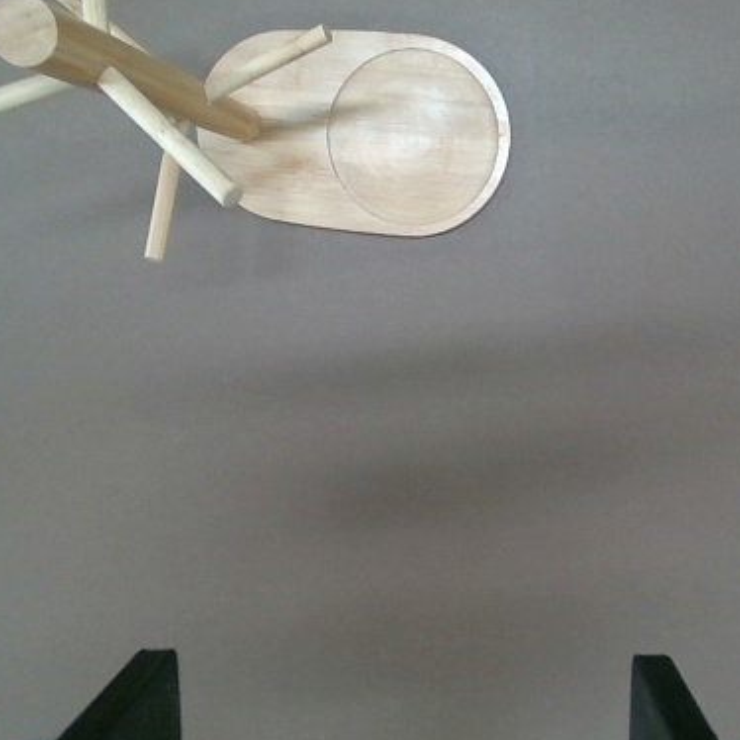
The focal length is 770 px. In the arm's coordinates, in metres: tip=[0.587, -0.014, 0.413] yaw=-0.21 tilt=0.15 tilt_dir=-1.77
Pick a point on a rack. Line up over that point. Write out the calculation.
Rack: at (370, 131)
Going straight down, the gripper lands at: (442, 326)
Gap right in the picture ≈ -0.047 m
Gap up in the picture ≈ 0.140 m
Picture right, in the arm's axes = (cos(yaw), sin(yaw)) = (cos(-0.21), sin(-0.21)) = (0.978, -0.208)
Picture up, in the arm's axes = (-sin(yaw), cos(yaw)) = (0.208, 0.978)
Move = gap right × picture right + gap up × picture up = -0.047 × (0.978, -0.208) + 0.140 × (0.208, 0.978) = (-0.017, 0.147) m
New position = tip + move = (0.587, -0.014) + (-0.017, 0.147) = (0.570, 0.133) m
Length of the move = √((-0.017)² + 0.147²) = 0.148 m
Already lined up (within 0.02 m)? 0.148 ≥ 0.02, so no
